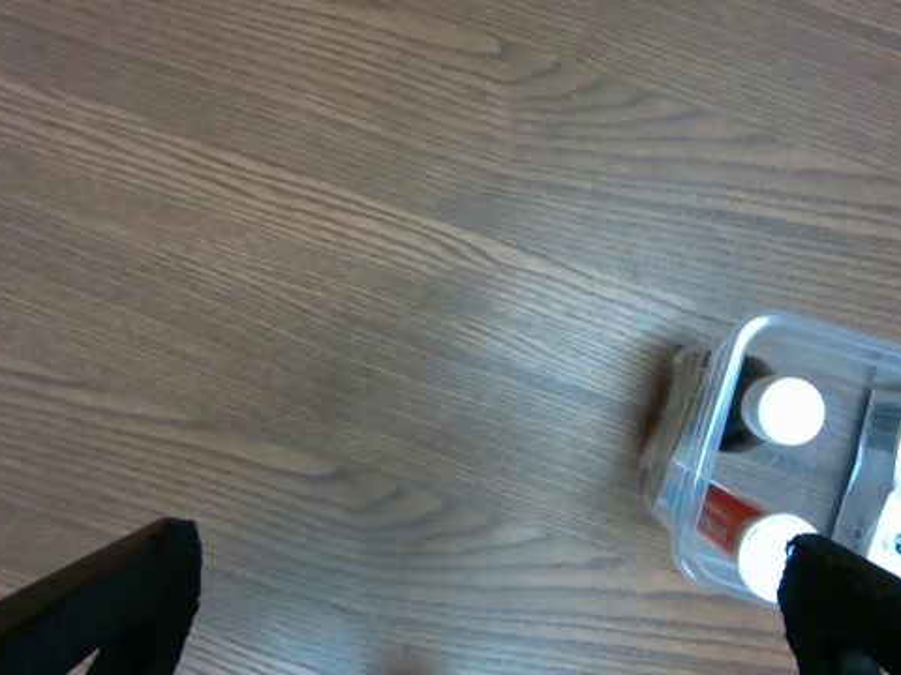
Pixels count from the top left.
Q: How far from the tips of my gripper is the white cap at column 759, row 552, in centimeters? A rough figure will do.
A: 18 centimeters from the fingertips.
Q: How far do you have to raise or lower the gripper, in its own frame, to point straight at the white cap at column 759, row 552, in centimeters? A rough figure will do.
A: Move 10 centimeters down.
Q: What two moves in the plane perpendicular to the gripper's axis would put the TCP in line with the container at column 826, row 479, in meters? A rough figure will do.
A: It's 0.21 meters right and 0.17 meters down.
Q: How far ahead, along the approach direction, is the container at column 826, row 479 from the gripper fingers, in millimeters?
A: 231 millimeters forward.
